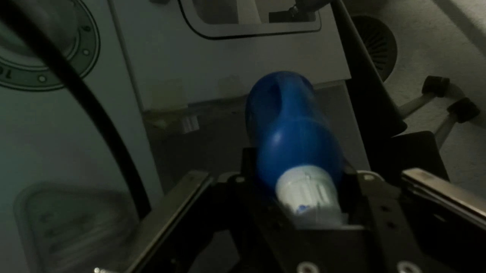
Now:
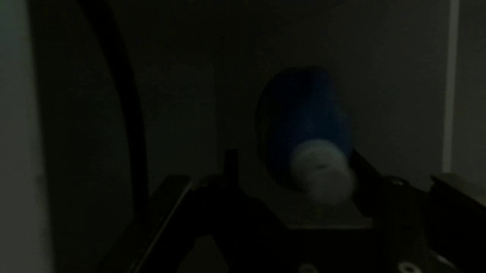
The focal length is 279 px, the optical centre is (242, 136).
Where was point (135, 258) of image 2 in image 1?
on the gripper
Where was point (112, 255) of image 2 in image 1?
on the gripper
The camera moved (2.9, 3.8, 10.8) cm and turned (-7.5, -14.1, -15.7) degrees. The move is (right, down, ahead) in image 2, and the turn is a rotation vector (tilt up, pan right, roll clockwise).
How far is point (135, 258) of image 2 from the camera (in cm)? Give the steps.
Same point in image 1: it moves with the camera, so can't triangulate
Depth ≈ 8.4 cm
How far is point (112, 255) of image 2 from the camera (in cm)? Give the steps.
Same point in image 1: it moves with the camera, so can't triangulate
Depth ≈ 8.5 cm
